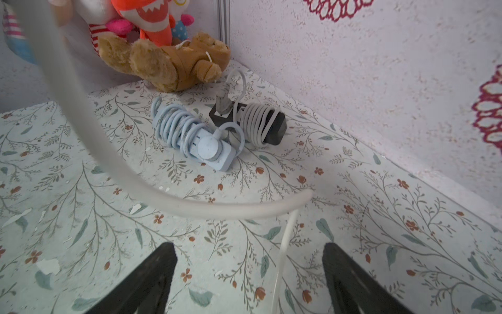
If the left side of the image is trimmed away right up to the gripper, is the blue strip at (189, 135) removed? yes
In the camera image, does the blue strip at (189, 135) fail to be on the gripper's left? no
